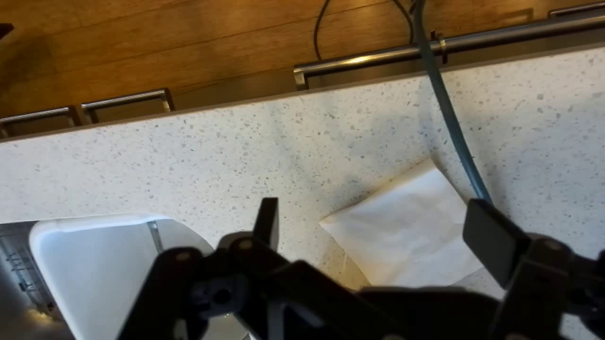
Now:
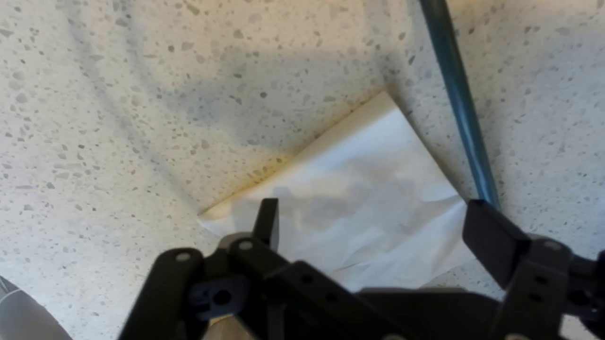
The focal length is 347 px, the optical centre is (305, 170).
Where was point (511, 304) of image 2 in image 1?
on the gripper
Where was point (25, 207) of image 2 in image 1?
[232, 207]
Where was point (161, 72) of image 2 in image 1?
[312, 143]
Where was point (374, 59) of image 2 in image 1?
[424, 141]
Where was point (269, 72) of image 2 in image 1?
[366, 146]
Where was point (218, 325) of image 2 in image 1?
hidden
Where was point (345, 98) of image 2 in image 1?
[407, 160]
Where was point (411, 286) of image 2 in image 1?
[449, 280]
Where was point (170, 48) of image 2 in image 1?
[318, 133]
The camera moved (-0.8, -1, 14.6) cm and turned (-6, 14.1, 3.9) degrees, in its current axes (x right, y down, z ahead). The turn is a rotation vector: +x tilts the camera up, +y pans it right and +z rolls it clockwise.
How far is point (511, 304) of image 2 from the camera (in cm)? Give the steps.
Same point in image 1: it moves with the camera, so can't triangulate
Depth: about 8.0 cm
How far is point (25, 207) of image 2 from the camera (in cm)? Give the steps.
Same point in image 1: (232, 207)
Lens distortion: small
Without the rotation = (232, 207) rotated by (6, -14.1, -3.9) degrees = (139, 180)
Disparity in x = 139 - 25 = 114 px
Pixels from centre = 139 - 305 = -166 px
Depth = (focal length * move right - pixels from centre * move ahead) / disparity = (347 * (-0.8) - (-166) * 14.6) / 114 = (-277.6 - (-2423.6)) / 114 = 2146 / 114 = 18.8 cm
